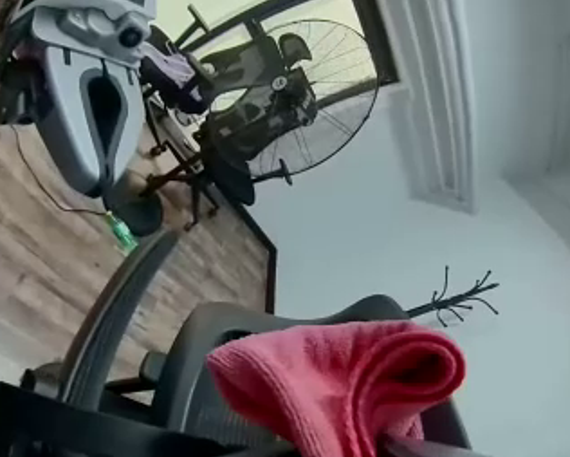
Q1. Distance of the cloth at pixel x=341, y=429 relative to the surface at x=498, y=329?
1. 0.81 meters
2. 1.78 meters
A1. 2

Q2. From this vantage point, how far off is the surface at x=330, y=371?
1. 0.16 meters
2. 0.09 meters
3. 0.53 meters
4. 0.29 meters
A2. 2

Q3. How far into the scene is the cloth at pixel x=341, y=429, counting from the camera?
1. 0.01 meters
2. 0.02 meters
3. 0.03 meters
4. 0.07 meters
A3. 4

Q4. Seen from the camera, which is farther off, the surface at x=199, y=275 or the surface at x=377, y=179?
1. the surface at x=199, y=275
2. the surface at x=377, y=179
A4. 2

Q5. How far does the surface at x=377, y=179 sit from the surface at x=330, y=371?
1. 0.62 meters
2. 2.74 meters
3. 0.29 meters
4. 1.30 meters
A5. 2

